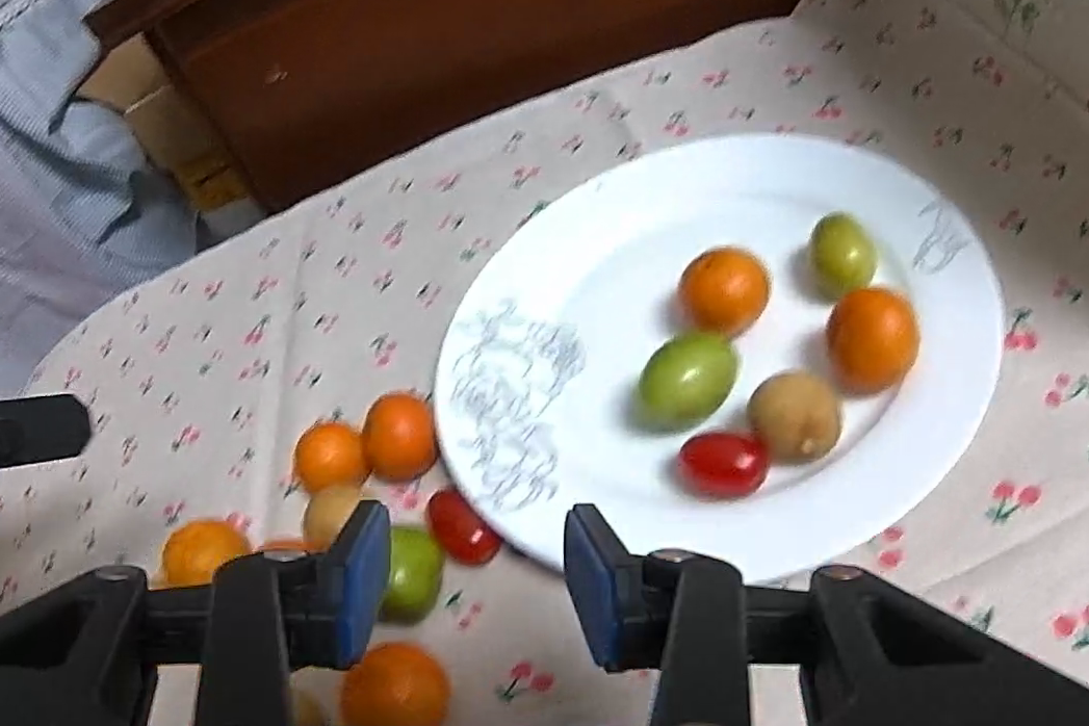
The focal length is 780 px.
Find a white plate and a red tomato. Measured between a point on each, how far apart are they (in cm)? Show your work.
White plate: at (939, 472), depth ≈ 18.3 cm
Red tomato: at (461, 526), depth ≈ 24.1 cm
Difference across the image ≈ 13.4 cm
Depth difference = 24.1 - 18.3 = 5.8 cm
Straight-line distance = sqrt(difference across the image^2 + depth difference^2) = sqrt(13.4^2 + 5.8^2) = 14.6 cm
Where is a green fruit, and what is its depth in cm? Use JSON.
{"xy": [412, 571], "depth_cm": 22.9}
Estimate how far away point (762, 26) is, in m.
0.37
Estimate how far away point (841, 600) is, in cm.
7.9
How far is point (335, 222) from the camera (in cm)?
42.4
